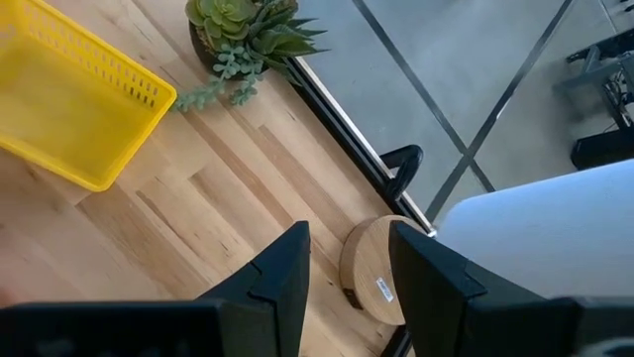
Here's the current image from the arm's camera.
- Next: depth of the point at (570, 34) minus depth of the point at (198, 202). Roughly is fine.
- 3143 mm.
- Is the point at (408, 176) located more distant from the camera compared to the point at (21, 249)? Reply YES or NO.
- YES.
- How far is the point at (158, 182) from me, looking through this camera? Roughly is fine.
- 332 mm.
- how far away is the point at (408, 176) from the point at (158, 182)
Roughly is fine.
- 325 mm.
